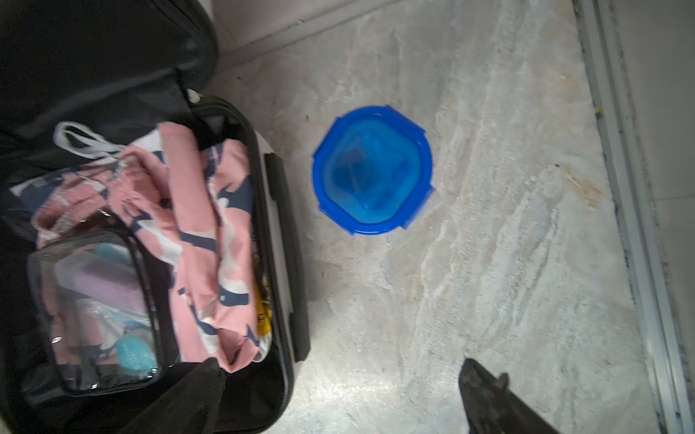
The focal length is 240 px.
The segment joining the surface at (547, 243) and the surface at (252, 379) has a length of 371 millimeters.
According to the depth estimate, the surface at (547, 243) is 279 millimeters from the camera.
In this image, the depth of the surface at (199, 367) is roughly 83 millimeters.
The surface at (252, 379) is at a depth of 285 millimeters.
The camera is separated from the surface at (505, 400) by 69 millimeters.
